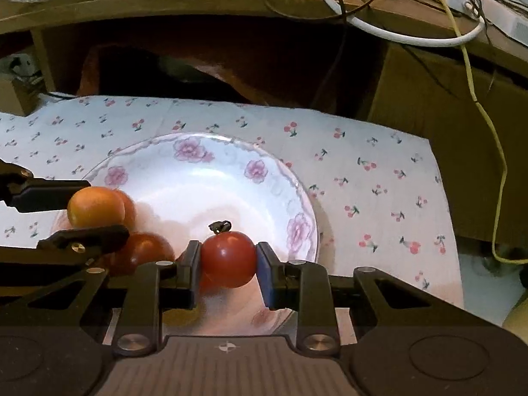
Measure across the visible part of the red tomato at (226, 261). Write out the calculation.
Real size ≈ 2.7 cm
Endpoints: (213, 281), (245, 235)
Size in the image = √((245 - 213)² + (281 - 235)²) = 56 px
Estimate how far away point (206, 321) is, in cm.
17.8
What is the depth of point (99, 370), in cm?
4.1
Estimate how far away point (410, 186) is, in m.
0.247
